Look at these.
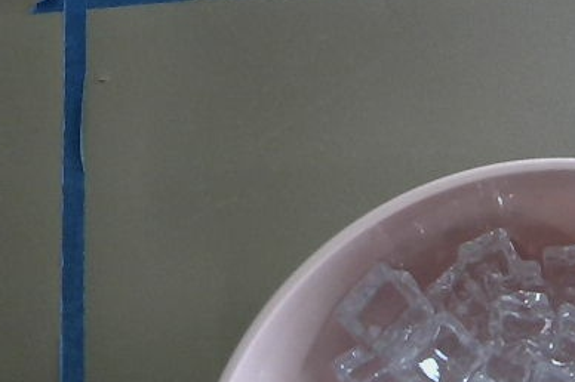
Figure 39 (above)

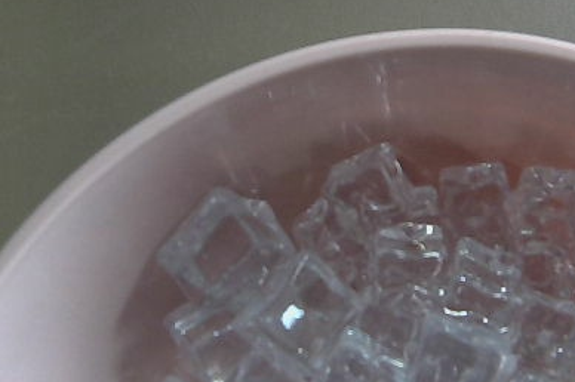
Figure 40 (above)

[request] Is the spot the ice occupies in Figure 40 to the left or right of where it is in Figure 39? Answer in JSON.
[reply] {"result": "left"}
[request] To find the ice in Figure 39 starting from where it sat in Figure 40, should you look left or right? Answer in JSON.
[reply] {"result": "right"}
